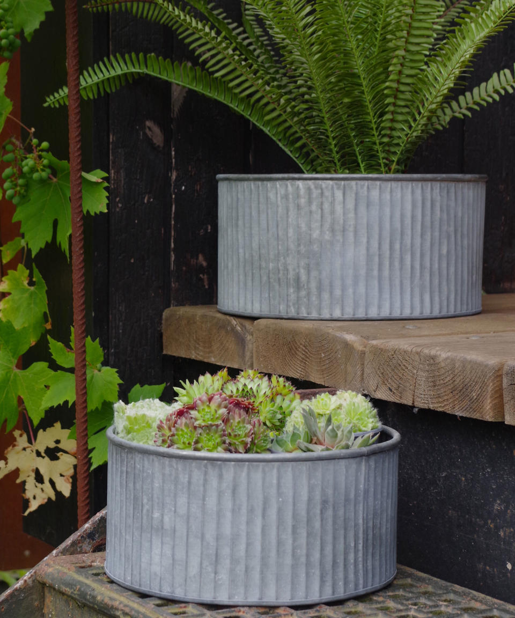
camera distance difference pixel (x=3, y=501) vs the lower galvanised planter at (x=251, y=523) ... 1.0 meters
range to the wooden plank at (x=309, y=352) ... 1.6 meters
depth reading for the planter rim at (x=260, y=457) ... 1.2 meters
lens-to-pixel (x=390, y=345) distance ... 1.5 meters
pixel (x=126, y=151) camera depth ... 1.8 meters
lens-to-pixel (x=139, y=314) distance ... 1.9 meters
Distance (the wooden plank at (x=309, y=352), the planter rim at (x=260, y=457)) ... 0.4 meters
